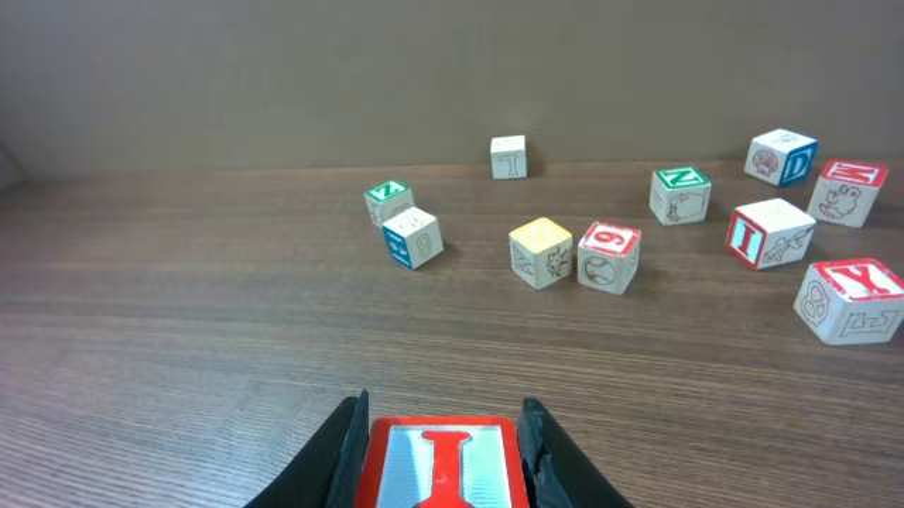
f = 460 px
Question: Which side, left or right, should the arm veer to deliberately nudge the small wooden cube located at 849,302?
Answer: right

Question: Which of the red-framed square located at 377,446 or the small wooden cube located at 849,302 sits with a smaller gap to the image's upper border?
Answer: the small wooden cube

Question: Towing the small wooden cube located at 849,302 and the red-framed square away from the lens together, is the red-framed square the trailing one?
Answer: yes

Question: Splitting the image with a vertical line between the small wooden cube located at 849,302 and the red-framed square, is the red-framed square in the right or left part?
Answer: left

